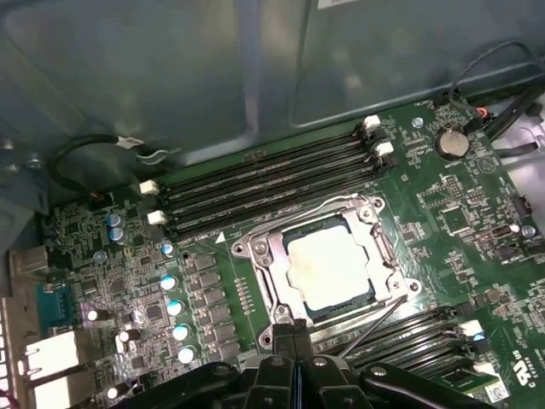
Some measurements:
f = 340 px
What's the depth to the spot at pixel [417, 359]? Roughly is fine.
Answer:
I'd say 19 centimetres.
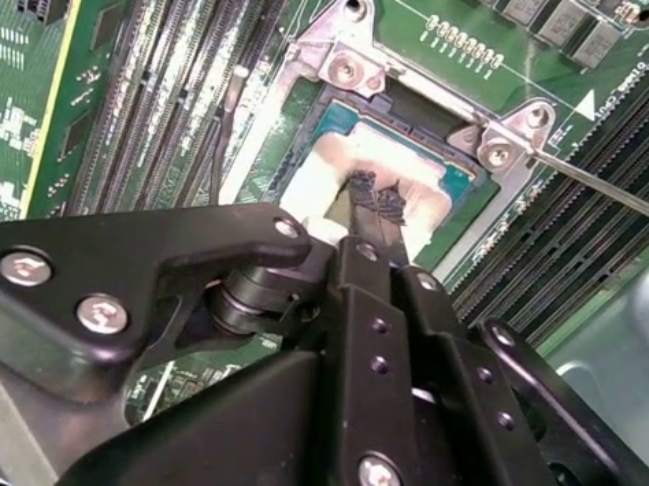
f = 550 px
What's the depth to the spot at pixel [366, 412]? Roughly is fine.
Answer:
I'd say 7 centimetres.
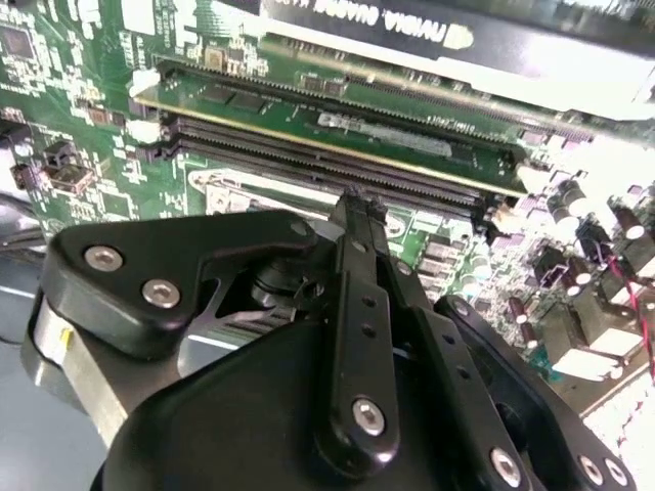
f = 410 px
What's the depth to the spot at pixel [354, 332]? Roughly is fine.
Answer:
I'd say 8 centimetres.
